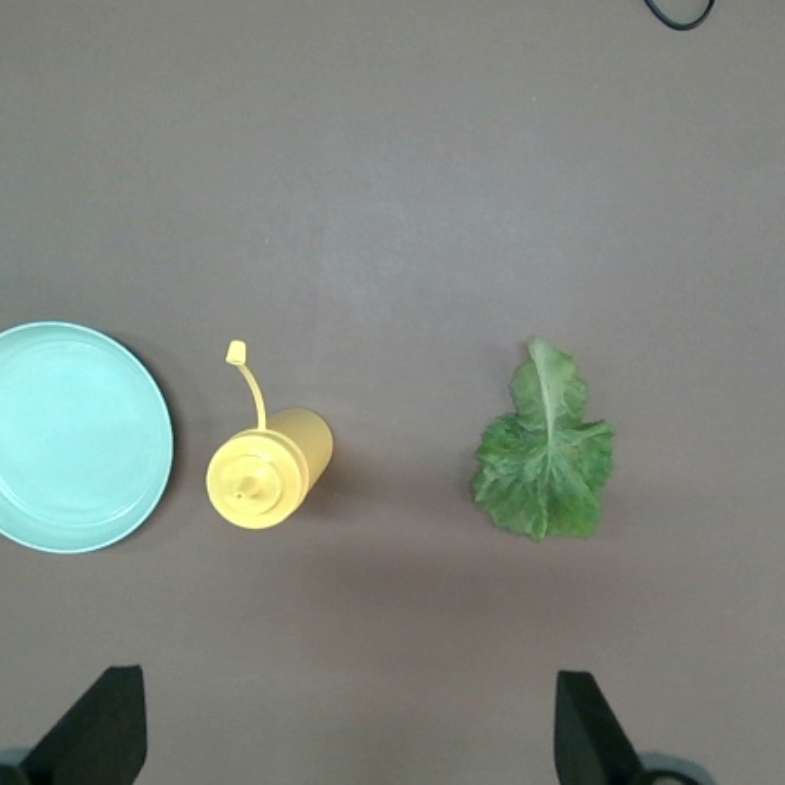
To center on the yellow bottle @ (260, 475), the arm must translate left.
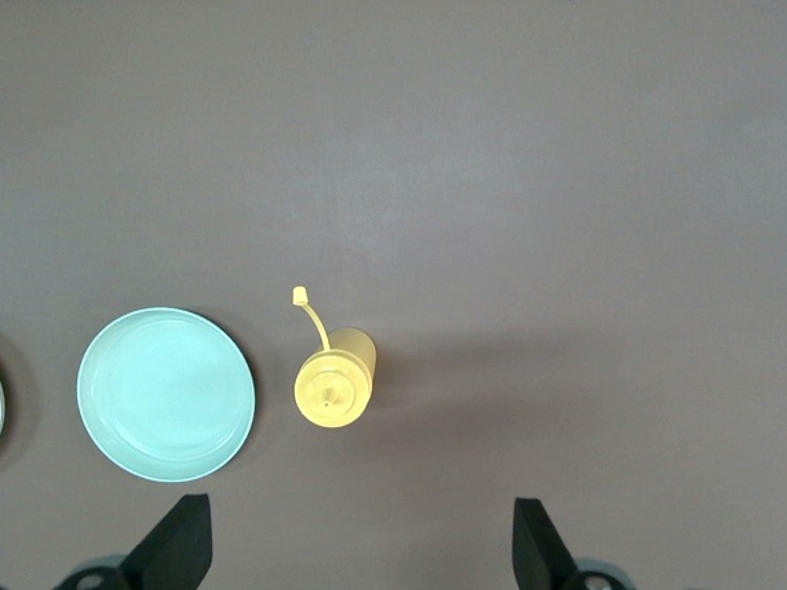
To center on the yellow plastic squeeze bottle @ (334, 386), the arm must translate left.
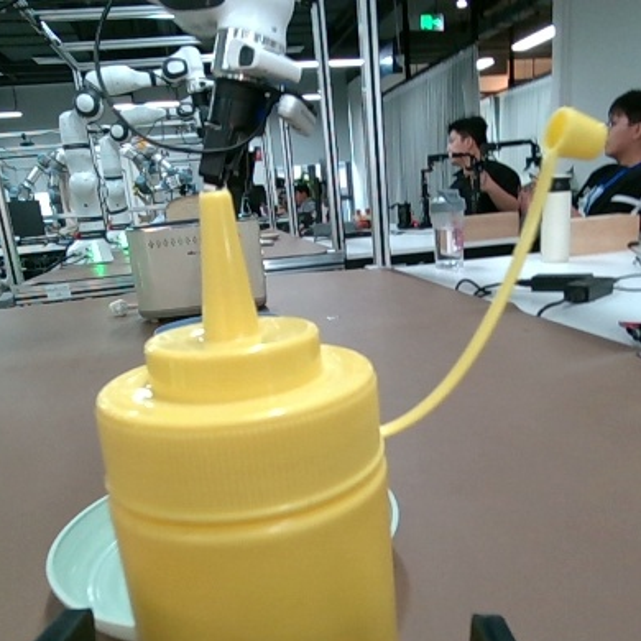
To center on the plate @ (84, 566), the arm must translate left.
